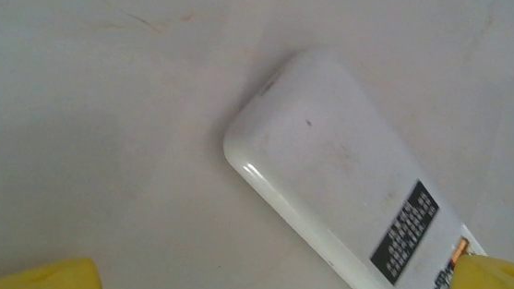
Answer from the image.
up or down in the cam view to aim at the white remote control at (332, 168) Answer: Go up to aim at the white remote control.
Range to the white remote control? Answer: Looks like 11.7 centimetres.
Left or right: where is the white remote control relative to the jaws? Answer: Hmm, right.
